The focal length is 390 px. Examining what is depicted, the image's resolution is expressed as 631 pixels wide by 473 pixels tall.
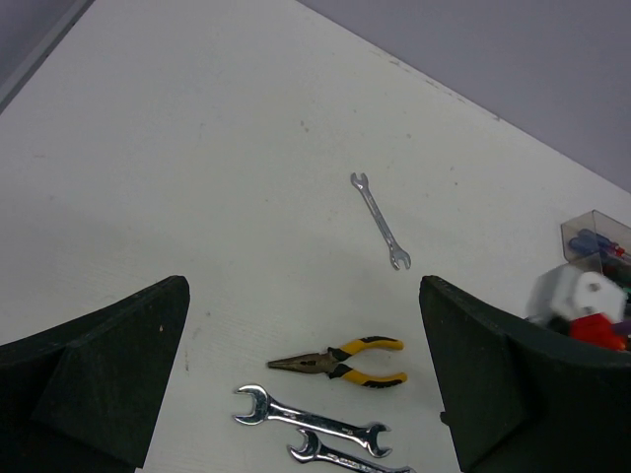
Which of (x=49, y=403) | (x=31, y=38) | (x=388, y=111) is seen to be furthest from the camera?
(x=388, y=111)

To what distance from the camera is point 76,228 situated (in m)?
0.373

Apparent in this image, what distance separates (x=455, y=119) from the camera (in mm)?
668

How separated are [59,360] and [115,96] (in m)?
0.444

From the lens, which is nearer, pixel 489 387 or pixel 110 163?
pixel 489 387

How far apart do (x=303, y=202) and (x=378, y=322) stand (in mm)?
175

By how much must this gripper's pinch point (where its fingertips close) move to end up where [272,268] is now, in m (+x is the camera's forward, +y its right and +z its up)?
(0.289, -0.046, -0.014)

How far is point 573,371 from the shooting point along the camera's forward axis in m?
0.061

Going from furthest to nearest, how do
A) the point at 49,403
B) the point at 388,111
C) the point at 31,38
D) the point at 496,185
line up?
the point at 496,185, the point at 388,111, the point at 31,38, the point at 49,403

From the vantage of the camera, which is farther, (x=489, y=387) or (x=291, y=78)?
(x=291, y=78)

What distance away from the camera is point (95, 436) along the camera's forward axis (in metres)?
0.088

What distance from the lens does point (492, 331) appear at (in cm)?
8.9

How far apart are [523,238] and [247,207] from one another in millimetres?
458

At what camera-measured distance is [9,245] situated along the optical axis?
0.346 meters

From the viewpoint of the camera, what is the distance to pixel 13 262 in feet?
1.124

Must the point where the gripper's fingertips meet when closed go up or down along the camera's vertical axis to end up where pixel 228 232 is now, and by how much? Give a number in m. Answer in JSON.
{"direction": "up", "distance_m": 0.027}

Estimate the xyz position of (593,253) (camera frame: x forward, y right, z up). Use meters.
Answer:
(0.653, 0.471, -0.020)

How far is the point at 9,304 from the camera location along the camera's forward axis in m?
0.331

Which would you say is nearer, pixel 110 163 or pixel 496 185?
pixel 110 163

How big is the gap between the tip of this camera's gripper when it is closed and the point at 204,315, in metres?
0.273

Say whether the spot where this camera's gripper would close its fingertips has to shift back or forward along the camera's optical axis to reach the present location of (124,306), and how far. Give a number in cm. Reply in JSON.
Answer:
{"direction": "back", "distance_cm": 4.2}

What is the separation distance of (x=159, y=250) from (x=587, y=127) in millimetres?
771

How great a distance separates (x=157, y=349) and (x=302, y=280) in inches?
12.93

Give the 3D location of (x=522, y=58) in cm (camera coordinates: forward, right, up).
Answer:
(62.5, 33.5, 30.1)

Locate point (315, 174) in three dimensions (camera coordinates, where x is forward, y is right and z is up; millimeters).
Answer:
(508, -4, 88)

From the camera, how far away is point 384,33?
2.089ft

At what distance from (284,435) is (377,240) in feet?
0.847
